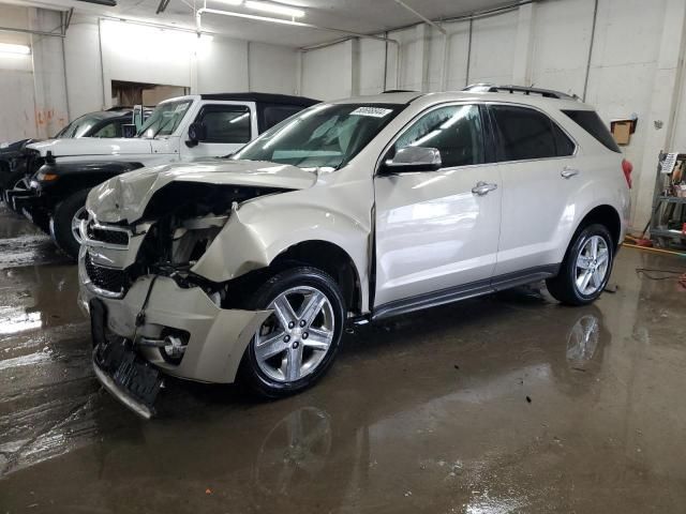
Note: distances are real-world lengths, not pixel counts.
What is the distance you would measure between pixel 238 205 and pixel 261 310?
54cm

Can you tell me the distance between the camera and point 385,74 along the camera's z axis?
13.4m

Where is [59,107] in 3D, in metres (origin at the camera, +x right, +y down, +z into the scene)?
(-6.73, -3.55, 12.71)

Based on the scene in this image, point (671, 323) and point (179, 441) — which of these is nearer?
point (179, 441)

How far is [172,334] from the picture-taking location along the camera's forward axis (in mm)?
2625

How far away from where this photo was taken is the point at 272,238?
8.65 ft

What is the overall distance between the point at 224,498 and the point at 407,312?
168 cm

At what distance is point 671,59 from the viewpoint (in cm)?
776

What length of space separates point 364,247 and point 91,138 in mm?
4550

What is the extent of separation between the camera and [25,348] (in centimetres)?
362

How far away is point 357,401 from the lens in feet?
9.75

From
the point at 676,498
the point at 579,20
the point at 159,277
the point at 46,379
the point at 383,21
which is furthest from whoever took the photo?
the point at 383,21

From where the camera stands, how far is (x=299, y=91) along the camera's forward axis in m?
16.3

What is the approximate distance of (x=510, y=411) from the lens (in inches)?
114

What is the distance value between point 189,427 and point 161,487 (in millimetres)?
475

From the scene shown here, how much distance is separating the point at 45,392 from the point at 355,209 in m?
2.02

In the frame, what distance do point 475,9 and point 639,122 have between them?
413 centimetres

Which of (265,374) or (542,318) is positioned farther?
(542,318)

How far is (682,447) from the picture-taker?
2.59 meters

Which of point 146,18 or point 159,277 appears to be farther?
point 146,18

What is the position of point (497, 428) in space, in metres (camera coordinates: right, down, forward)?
(0.79, 0.87, 2.72)

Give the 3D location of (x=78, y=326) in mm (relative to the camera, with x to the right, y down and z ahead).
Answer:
(-2006, 525, 4066)

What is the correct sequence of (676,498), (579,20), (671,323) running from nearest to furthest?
(676,498), (671,323), (579,20)
